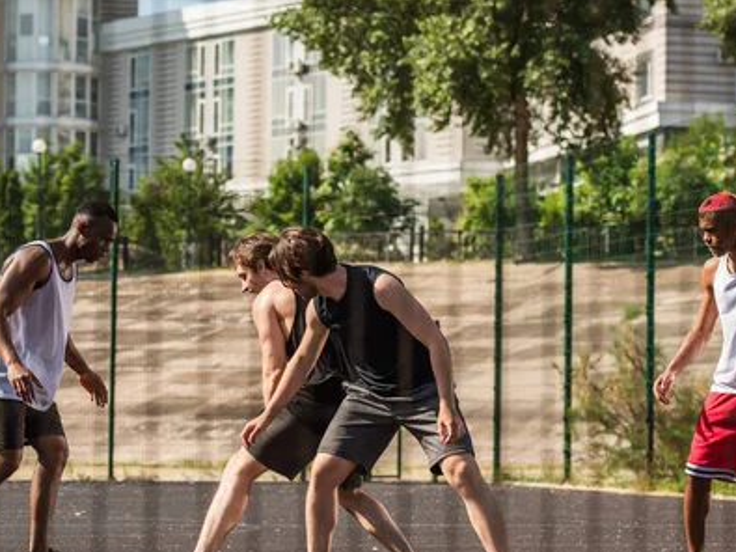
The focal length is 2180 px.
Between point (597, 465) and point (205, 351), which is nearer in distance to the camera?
point (597, 465)

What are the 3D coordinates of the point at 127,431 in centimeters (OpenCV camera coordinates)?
(-286, 185, 2593)

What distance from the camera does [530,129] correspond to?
44313 mm

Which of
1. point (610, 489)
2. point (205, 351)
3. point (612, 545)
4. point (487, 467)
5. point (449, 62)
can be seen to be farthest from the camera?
point (449, 62)

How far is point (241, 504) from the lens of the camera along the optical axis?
8.71 metres

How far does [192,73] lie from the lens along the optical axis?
59916 mm

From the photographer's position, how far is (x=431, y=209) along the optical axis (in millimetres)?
51585

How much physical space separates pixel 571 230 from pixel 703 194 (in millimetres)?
4210

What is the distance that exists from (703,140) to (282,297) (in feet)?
111

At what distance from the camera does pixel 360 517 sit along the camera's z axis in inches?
365

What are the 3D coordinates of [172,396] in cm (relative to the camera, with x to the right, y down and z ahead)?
(-253, 155, 2817)

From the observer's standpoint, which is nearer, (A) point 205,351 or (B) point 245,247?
(B) point 245,247

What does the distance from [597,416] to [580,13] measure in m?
25.9

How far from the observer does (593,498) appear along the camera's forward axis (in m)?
16.3

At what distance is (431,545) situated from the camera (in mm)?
11866

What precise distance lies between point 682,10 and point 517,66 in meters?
17.4

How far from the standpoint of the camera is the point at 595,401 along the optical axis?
58.4 feet

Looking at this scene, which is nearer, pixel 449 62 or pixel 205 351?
pixel 205 351

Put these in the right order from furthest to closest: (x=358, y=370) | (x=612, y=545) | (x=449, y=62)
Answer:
(x=449, y=62) > (x=612, y=545) > (x=358, y=370)

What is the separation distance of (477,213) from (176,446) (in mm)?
22213

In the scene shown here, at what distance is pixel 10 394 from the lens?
30.7ft

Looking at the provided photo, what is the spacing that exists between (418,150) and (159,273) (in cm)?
3656

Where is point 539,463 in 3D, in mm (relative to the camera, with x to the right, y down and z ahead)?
(1793, 1958, 22771)
